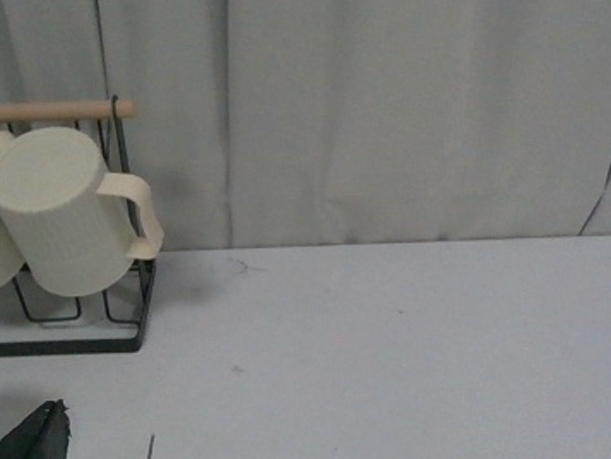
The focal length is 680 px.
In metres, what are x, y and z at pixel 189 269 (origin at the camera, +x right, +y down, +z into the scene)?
(-0.108, 0.037, 0.623)

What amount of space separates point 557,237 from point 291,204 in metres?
0.261

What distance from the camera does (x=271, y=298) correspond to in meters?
0.584

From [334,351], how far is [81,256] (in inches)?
7.93

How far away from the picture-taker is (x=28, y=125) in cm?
51.5

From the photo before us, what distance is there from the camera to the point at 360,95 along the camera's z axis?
56.1 centimetres

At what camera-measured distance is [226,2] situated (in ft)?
1.683

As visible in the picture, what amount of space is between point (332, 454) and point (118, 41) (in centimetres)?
33.7

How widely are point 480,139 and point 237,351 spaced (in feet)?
0.900

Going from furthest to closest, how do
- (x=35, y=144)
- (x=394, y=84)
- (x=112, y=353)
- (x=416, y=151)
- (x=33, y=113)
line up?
1. (x=416, y=151)
2. (x=394, y=84)
3. (x=112, y=353)
4. (x=33, y=113)
5. (x=35, y=144)

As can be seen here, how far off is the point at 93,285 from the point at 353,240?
268 mm

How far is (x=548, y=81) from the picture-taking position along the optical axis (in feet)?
1.849

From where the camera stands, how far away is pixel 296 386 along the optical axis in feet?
1.594

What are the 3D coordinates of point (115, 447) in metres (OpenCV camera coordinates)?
(-0.124, 0.142, 0.432)

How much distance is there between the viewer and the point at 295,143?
58.3 cm

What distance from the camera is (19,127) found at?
1.696ft

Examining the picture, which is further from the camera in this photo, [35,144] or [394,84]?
[394,84]

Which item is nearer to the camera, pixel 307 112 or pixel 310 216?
pixel 307 112

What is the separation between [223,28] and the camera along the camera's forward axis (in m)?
0.523

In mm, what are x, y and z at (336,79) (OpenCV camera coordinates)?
(24, -120, 552)

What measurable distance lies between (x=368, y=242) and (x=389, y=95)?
0.157 metres

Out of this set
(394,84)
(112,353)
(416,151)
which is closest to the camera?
(112,353)

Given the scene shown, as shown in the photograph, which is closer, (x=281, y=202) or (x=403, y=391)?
(x=403, y=391)
